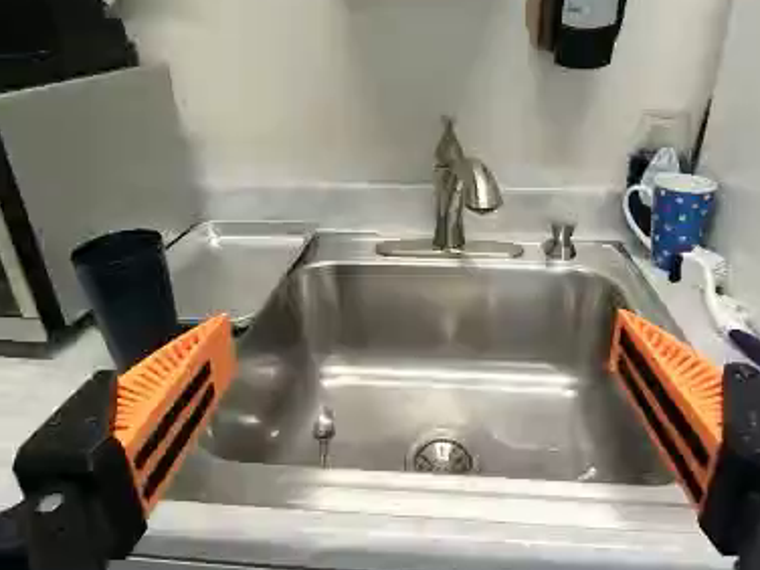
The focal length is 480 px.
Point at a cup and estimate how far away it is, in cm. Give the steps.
Location: (680, 197)
Edges: (637, 238), (716, 182)
Span in pixels = √((716 − 637)² + (238 − 182)²) = 97 px
Physical span ≈ 14.7 cm
Distance = focal length × physical span ÷ span in pixels = 480 × 14.7 ÷ 97 = 72.7 cm
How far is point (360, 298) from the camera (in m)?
0.85
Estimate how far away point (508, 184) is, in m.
0.92
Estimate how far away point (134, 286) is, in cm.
51.2
